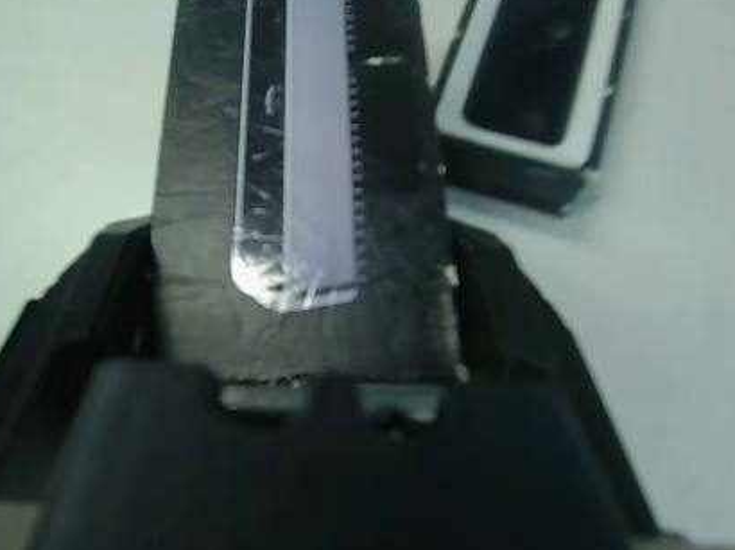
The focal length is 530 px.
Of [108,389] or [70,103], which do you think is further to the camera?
[70,103]

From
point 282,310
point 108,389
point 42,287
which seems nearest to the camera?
point 108,389

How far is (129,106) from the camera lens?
0.179m

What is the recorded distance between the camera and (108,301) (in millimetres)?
77

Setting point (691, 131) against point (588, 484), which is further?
point (691, 131)

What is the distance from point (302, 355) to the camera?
88 millimetres

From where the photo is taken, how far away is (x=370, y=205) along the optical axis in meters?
0.100

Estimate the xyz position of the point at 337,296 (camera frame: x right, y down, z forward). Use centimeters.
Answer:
(-0.5, 0.4, 9.2)

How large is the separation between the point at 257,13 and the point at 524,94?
0.278 ft

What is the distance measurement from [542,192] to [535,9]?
0.064m

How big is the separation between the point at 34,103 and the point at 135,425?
18.0 cm

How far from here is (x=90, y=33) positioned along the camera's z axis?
0.192 metres

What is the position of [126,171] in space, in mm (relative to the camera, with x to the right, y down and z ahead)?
(-81, -35, 169)

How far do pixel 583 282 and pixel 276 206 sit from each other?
0.335ft

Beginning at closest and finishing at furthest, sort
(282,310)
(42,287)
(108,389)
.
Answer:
(108,389), (282,310), (42,287)

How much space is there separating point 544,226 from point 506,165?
24 mm

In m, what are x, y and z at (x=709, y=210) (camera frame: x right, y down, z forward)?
(0.101, -0.019, 0.174)

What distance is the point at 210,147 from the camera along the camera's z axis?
103 millimetres

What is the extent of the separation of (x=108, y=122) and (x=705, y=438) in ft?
0.665

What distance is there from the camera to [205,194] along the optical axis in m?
0.099

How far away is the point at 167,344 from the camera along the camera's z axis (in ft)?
0.286

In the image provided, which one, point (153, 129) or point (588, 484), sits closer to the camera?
point (588, 484)

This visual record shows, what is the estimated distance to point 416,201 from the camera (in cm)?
10.1
